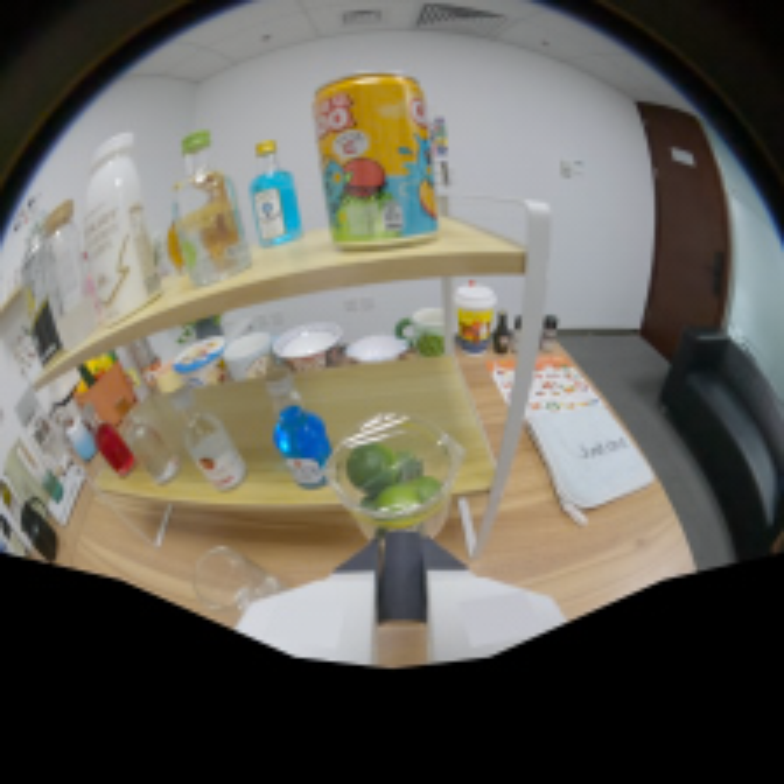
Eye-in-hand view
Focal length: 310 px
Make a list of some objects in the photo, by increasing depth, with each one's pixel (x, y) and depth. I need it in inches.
1. clear glass bottle: [211, 239]; 4.8 in
2. blue liquid bottle: [274, 194]; 7.3 in
3. clear glass bottle: [204, 435]; 8.0 in
4. blue liquid bottle: [299, 435]; 8.1 in
5. clear glass bottle: [152, 453]; 8.7 in
6. clear drinking glass: [225, 579]; 8.8 in
7. white bowl: [302, 348]; 25.3 in
8. white bowl: [372, 348]; 25.9 in

